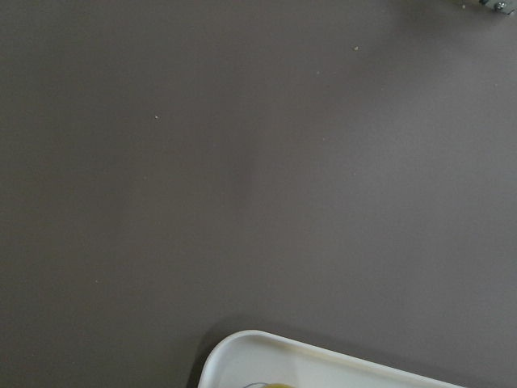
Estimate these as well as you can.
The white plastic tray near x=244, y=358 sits 0.277 m from the camera.
